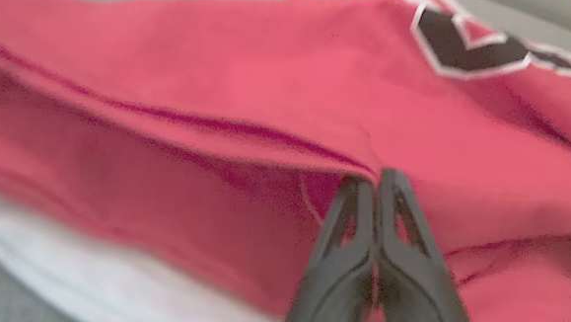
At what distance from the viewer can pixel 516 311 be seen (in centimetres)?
11.6

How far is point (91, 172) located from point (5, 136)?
0.067 feet

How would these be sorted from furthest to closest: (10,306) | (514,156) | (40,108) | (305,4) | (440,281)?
(305,4) > (514,156) > (40,108) > (10,306) > (440,281)

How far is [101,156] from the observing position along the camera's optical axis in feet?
0.42

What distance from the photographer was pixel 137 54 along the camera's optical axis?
0.15 m

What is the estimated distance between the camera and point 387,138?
5.68 inches

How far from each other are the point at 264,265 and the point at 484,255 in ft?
0.21

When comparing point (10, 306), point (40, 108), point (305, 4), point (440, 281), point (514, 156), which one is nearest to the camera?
point (440, 281)

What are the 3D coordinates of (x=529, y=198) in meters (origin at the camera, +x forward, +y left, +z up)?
(0.133, -0.071, -0.011)

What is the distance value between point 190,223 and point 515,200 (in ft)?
0.29

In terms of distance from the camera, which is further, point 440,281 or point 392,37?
point 392,37

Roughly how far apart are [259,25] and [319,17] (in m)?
0.02

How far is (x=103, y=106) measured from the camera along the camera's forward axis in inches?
5.01

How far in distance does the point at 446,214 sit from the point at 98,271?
84mm

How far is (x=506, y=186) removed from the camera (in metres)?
0.13

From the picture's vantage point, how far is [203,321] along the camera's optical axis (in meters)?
0.11

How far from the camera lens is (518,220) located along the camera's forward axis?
0.13m

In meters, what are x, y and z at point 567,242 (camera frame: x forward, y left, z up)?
(0.141, -0.089, -0.026)

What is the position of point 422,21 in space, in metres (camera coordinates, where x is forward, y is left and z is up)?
(0.192, -0.056, 0.058)

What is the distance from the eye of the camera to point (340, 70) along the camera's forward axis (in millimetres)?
172

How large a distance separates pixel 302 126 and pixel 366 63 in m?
0.06

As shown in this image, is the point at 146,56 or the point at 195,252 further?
the point at 146,56

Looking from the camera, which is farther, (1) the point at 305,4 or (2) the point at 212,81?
(1) the point at 305,4
